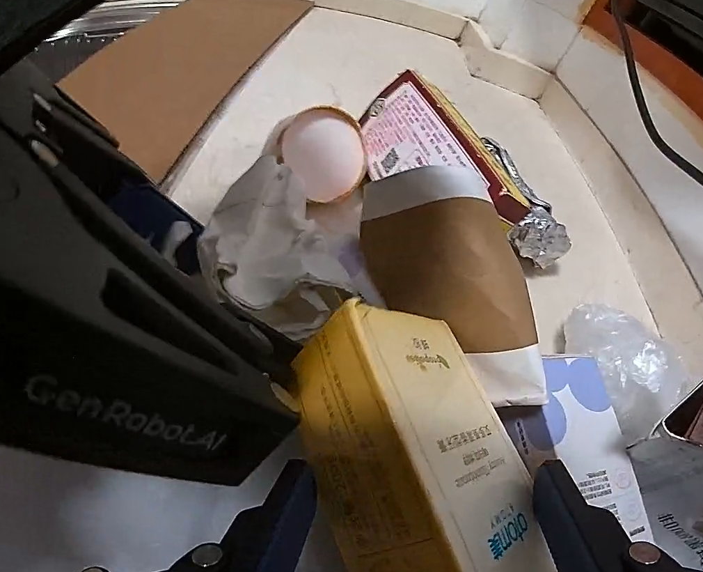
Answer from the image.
- Report the depth value at the point at (569, 115). Tell me briefly.
- The estimated depth of the point at (569, 115) from the camera is 360mm.
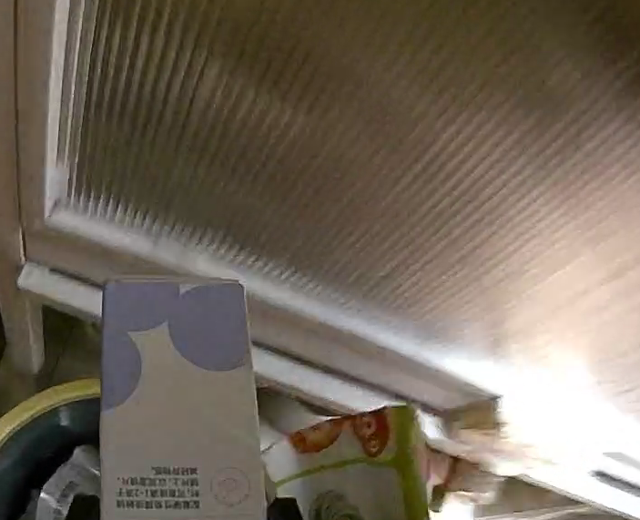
- Report the depth value at the point at (462, 245). Tell me briefly.
- The estimated depth of the point at (462, 245) from the camera is 199mm.
